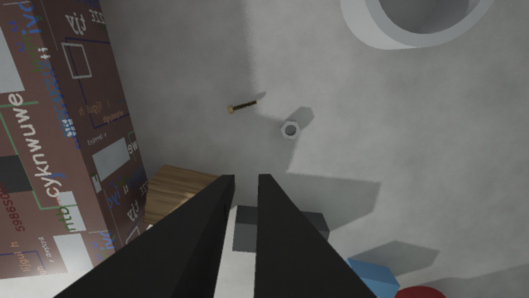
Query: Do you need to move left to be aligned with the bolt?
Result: yes
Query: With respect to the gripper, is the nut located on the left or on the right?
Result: right
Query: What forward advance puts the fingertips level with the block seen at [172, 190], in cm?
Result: ~6.1 cm
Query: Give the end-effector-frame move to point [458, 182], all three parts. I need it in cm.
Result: right: 20.7 cm, down: 4.6 cm, forward: 11.0 cm
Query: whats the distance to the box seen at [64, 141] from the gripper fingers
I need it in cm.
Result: ~12.1 cm
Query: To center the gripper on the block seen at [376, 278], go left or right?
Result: right
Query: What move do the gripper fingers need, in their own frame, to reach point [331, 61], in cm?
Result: right: 6.8 cm, up: 7.0 cm, forward: 10.0 cm
